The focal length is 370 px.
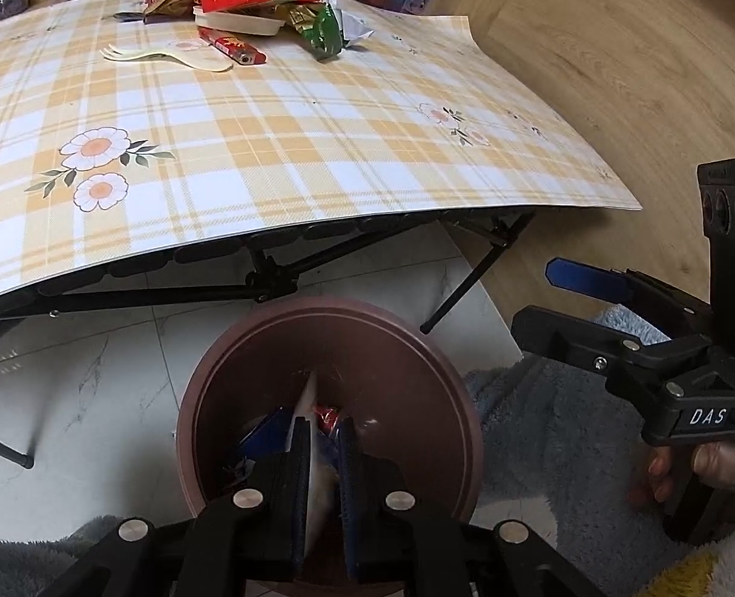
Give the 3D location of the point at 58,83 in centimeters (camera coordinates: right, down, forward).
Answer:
(-21.1, -16.5, 16.3)

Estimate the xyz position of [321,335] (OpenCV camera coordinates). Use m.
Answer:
(-0.045, 0.037, 0.365)

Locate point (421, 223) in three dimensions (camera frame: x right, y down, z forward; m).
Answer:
(0.032, -0.044, 0.215)

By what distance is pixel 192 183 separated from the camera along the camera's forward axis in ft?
0.501

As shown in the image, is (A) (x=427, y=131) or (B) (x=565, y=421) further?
(B) (x=565, y=421)

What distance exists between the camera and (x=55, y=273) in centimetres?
10.4

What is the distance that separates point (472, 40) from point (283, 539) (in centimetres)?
95.5

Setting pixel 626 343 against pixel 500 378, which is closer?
pixel 626 343

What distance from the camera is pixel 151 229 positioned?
131 millimetres

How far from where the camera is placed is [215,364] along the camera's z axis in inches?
10.59

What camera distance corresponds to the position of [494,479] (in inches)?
15.28

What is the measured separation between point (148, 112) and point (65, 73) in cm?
11.4

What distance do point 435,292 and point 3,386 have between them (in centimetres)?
94.1

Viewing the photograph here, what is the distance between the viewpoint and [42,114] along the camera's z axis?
14.3cm

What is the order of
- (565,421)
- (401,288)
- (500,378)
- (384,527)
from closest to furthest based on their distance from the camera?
(384,527) → (565,421) → (500,378) → (401,288)

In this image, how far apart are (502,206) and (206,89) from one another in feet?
0.711

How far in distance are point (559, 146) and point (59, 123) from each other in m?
0.542

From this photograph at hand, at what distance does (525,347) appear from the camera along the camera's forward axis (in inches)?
5.58

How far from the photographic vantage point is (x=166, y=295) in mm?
270

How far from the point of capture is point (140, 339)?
56.4cm

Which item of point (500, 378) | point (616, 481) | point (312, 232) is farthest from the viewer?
point (500, 378)

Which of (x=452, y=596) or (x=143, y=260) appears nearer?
(x=452, y=596)

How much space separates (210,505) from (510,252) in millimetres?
918
